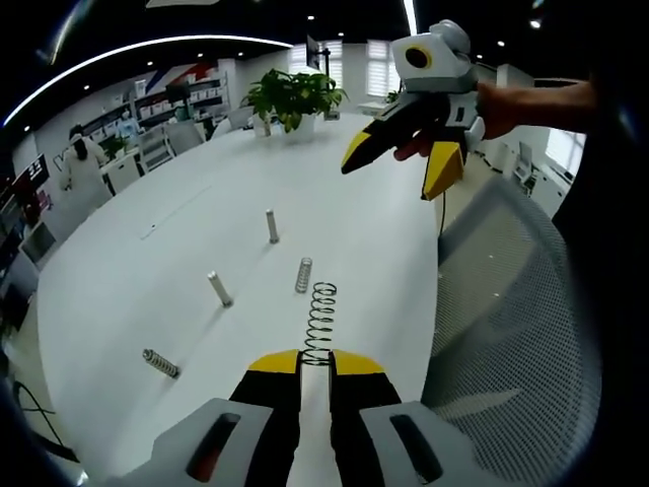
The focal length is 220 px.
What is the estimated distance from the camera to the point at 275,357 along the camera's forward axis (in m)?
0.092

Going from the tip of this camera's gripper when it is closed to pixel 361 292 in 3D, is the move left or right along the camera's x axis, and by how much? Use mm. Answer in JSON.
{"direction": "right", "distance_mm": 51}

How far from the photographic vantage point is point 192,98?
376.4 cm

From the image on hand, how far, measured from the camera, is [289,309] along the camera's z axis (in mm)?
253

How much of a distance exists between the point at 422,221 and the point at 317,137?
711mm

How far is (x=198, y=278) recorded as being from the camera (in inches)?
11.35

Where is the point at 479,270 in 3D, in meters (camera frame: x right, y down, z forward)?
(0.238, 0.026, 0.254)

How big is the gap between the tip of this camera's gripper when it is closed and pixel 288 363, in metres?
0.034

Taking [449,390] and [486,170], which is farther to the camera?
[486,170]

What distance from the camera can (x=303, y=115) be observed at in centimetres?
71.0

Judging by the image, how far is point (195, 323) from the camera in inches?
9.22

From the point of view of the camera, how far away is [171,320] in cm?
23.3

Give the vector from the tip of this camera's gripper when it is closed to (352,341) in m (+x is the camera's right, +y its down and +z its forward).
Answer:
(0.033, 0.039, 0.106)

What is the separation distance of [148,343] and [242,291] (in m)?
0.162

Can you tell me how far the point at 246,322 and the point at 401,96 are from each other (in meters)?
0.318

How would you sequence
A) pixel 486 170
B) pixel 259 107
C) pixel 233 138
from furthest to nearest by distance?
pixel 486 170 → pixel 233 138 → pixel 259 107

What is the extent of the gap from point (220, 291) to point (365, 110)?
3.609 metres

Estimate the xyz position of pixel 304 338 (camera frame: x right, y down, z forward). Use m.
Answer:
(-0.017, 0.095, 0.226)

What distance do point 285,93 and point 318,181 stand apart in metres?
0.433

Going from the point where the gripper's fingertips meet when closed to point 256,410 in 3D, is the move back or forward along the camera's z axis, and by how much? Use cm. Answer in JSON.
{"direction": "back", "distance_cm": 6.2}

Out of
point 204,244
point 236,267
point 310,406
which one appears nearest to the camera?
point 310,406

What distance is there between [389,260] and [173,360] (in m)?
0.329

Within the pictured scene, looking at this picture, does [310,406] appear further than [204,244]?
No

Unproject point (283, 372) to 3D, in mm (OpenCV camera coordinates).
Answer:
(-15, 50, 79)

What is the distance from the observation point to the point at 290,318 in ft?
0.805

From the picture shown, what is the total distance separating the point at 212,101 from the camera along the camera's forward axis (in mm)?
4334

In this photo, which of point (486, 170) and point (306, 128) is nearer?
point (306, 128)
